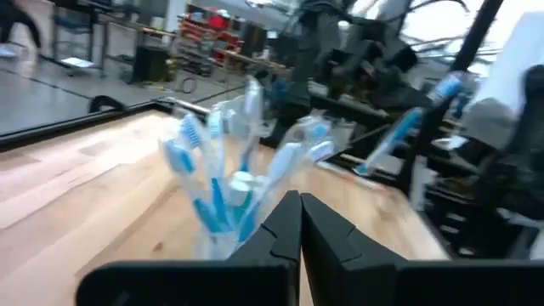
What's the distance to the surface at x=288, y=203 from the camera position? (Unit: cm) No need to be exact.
9 cm
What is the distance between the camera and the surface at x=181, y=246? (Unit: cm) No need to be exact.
29 cm
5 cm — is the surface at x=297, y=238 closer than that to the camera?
No
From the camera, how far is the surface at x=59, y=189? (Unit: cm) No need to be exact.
33 cm
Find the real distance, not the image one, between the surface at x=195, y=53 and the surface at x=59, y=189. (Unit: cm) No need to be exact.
410 cm
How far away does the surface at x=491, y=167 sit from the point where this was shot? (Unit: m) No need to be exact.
0.75 m
